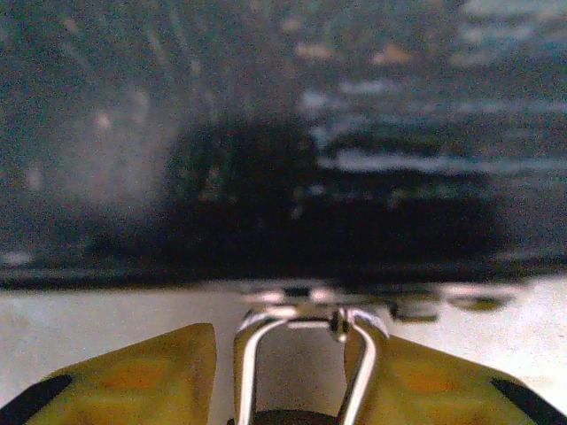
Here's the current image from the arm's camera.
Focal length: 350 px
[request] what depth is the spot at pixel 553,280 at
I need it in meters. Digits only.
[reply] 0.109
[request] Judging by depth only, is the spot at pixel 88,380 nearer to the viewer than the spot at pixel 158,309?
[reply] yes
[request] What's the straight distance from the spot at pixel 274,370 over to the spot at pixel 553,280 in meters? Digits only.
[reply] 0.092
